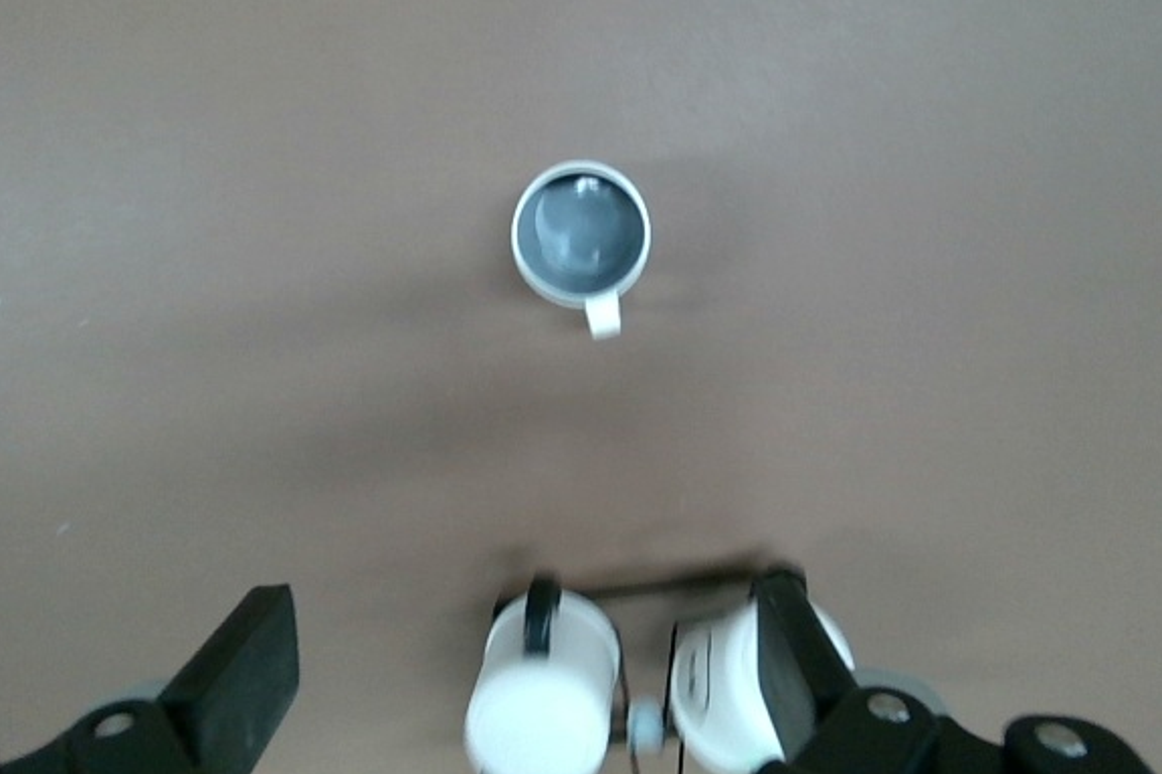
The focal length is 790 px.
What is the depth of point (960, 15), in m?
0.513
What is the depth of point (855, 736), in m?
0.098
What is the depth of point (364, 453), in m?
0.598
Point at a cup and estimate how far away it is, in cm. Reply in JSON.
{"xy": [540, 706], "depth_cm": 47.1}
